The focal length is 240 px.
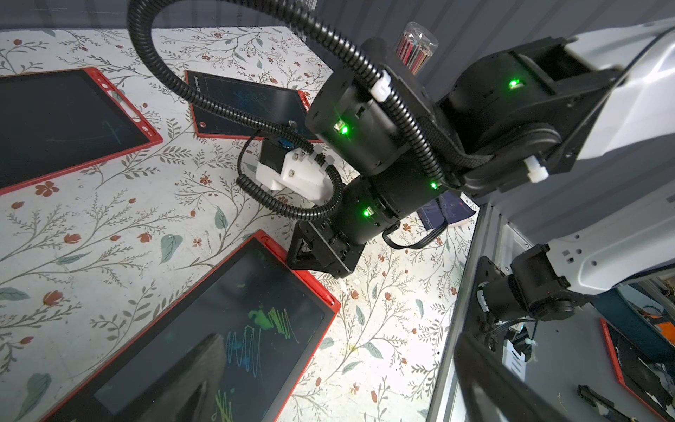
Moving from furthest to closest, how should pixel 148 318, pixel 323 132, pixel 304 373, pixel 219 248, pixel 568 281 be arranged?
pixel 568 281, pixel 219 248, pixel 304 373, pixel 148 318, pixel 323 132

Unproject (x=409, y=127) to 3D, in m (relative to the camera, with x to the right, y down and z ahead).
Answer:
(0.042, -0.045, 0.138)

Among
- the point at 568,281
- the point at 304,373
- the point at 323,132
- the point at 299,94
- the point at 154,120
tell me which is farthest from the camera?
the point at 299,94

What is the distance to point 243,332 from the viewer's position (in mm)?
246

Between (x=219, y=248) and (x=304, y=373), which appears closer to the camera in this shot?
(x=304, y=373)

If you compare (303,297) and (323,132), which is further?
(303,297)

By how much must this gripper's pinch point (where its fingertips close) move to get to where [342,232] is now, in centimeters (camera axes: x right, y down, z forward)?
(0.5, -3.1, 12.4)

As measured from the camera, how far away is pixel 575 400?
40.9cm

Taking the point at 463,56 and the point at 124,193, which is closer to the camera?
the point at 124,193

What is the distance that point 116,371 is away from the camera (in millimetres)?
195

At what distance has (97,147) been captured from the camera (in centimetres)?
27.7

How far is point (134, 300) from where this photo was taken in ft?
0.736

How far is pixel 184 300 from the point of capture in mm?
239

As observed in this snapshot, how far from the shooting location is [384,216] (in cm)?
19.7

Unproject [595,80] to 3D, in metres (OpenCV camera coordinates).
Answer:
(0.137, -0.064, 0.125)

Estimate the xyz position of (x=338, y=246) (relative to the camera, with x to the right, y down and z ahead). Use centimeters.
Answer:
(0.1, 3.2, 22.0)

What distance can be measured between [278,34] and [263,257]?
58.2 cm

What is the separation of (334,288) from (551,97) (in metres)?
0.276

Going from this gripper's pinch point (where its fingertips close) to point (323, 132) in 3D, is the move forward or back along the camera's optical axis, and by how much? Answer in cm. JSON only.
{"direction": "forward", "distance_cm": 4.8}

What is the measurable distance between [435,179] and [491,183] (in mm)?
32

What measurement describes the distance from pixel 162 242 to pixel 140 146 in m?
0.131

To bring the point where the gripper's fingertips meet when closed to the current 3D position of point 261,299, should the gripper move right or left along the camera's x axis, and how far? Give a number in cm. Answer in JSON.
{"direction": "left", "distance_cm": 8.7}

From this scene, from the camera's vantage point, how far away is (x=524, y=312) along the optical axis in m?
0.364

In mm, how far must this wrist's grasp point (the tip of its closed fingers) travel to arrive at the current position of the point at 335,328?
217

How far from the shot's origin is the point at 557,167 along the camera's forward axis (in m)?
0.142

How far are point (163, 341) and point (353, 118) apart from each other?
0.808 feet

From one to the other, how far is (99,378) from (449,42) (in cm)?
74.1
